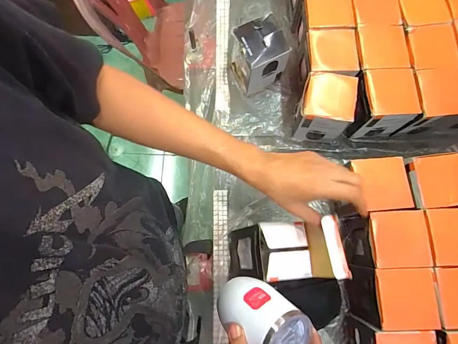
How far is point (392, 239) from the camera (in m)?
0.494
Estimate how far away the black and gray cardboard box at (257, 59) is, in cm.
62.1
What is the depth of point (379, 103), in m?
0.550
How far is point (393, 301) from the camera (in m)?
0.479
